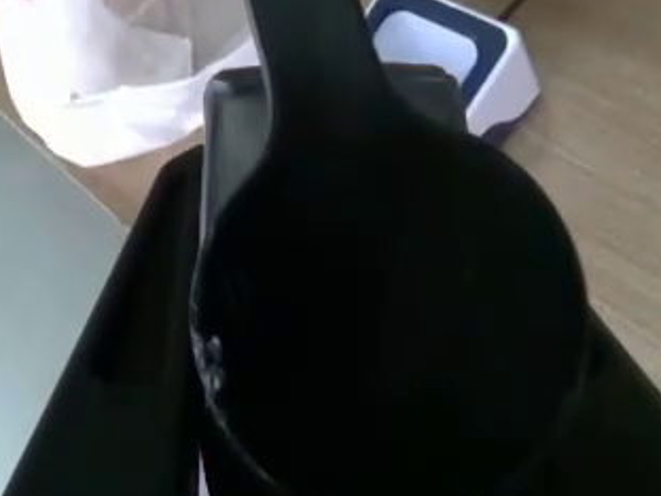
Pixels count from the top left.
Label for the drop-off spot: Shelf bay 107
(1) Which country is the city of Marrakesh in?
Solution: Morocco
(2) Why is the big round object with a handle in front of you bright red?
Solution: The big round object with a handle isn't bright red; it's black.
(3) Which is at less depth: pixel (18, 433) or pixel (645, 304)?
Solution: pixel (645, 304)
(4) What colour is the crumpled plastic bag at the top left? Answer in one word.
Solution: White
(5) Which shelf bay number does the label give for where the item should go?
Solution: The label says the item should go to shelf bay 107.
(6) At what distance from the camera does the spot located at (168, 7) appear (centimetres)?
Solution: around 53.8 cm
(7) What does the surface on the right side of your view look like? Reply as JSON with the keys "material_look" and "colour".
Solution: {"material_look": "wood grain", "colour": "light brown"}
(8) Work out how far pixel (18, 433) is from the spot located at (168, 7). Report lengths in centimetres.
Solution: around 118.2 cm
